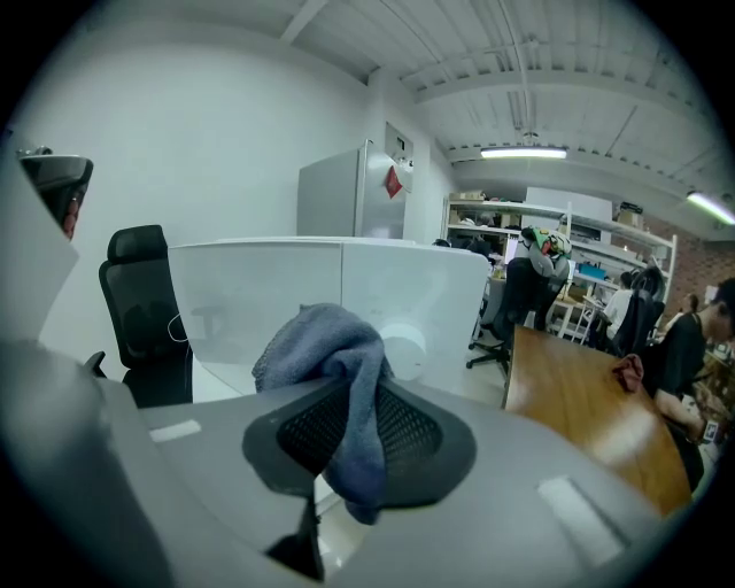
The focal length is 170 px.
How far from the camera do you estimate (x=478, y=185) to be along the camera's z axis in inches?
111.92

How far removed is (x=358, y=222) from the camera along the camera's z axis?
0.798m

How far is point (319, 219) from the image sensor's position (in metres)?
0.949

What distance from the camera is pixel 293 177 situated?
1044 millimetres

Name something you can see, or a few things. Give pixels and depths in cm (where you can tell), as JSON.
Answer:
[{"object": "tall grey cabinet", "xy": [339, 194], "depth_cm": 83.2}, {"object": "red label", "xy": [393, 182], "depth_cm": 88.5}, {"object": "round knob", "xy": [405, 351]}]

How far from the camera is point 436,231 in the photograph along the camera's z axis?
9.017 ft

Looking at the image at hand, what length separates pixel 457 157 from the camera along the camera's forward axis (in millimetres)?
2483

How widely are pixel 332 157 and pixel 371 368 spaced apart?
3.530 feet

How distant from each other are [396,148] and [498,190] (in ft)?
9.369

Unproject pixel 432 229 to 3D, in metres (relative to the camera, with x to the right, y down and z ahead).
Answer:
(1.056, -0.998, 2.592)

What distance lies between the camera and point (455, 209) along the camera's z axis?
8.909 ft

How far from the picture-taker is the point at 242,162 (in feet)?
2.581

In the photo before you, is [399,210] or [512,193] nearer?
[399,210]

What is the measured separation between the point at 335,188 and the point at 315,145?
0.657 meters

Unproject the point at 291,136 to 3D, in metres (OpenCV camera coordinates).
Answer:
(-0.532, -1.099, 0.922)

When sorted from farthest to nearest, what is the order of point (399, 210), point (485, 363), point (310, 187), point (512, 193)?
point (512, 193), point (485, 363), point (399, 210), point (310, 187)

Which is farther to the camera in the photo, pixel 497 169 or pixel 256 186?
pixel 497 169

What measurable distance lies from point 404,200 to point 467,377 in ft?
5.003
